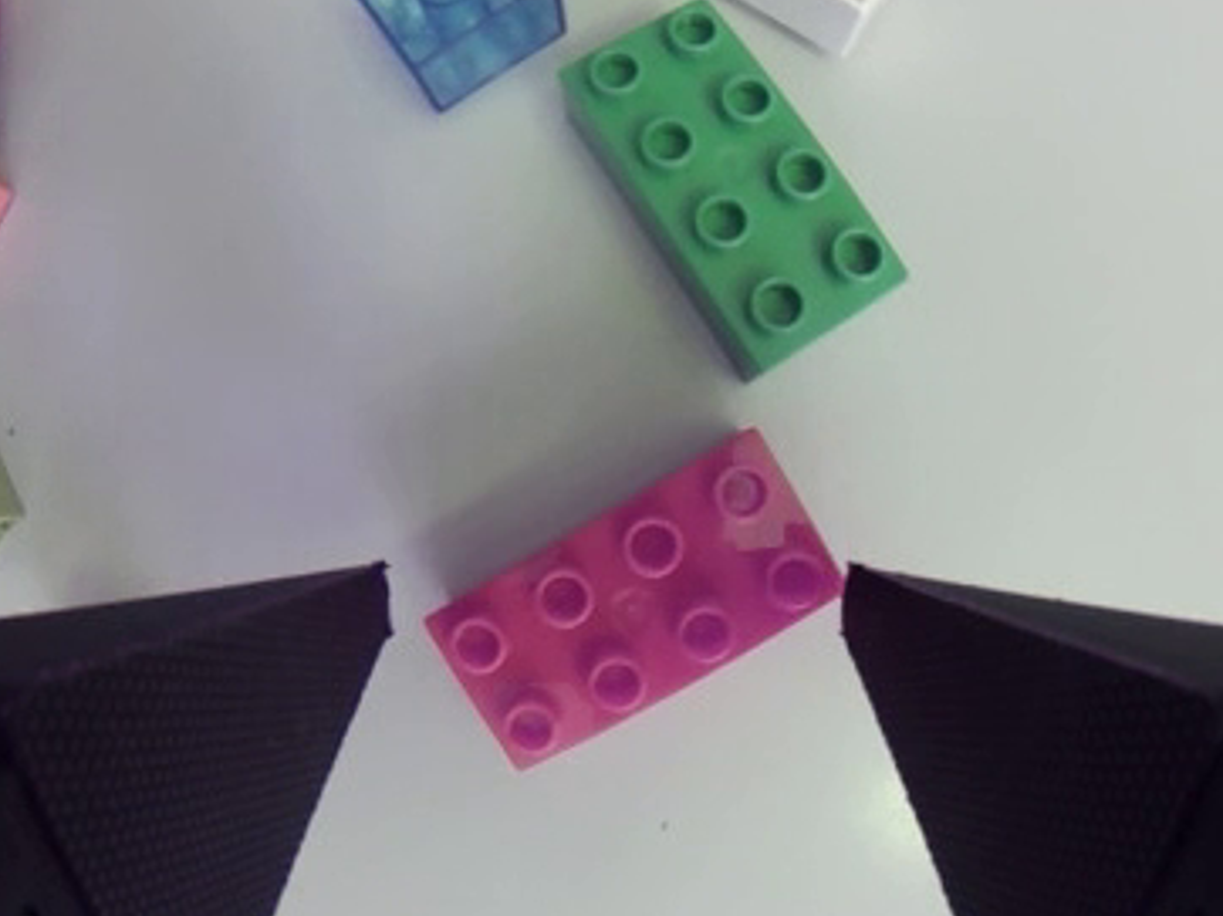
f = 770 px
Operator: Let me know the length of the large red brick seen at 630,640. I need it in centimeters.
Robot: Around 6.3cm.
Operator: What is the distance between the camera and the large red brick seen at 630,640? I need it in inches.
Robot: Around 4.6in.
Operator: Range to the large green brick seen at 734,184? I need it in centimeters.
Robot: Around 12.4cm.
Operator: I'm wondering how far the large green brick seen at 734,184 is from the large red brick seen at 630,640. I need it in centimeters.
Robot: Around 7.6cm.
